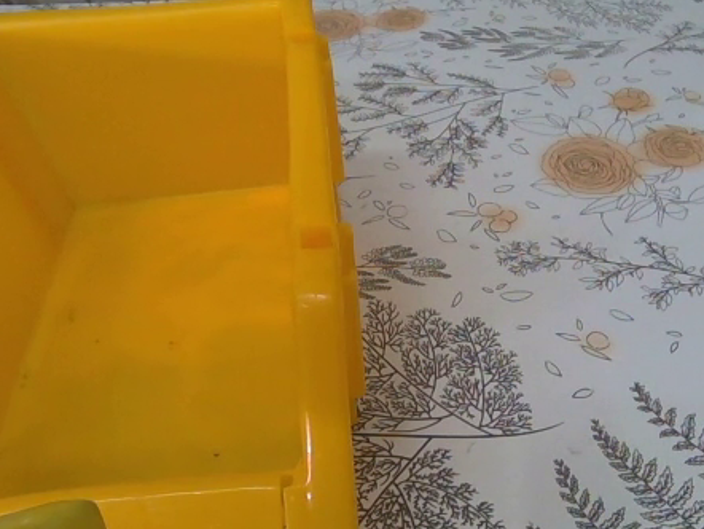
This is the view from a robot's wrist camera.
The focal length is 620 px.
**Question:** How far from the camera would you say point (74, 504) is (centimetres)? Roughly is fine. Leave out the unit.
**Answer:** 9

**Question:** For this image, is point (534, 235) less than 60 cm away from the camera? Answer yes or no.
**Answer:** Yes

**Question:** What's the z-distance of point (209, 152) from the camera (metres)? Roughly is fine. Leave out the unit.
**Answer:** 0.25

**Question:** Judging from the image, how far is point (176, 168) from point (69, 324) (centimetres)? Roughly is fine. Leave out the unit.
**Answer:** 7

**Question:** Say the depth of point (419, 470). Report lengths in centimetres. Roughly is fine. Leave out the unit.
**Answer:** 18

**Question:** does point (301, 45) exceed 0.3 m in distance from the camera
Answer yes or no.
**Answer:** No

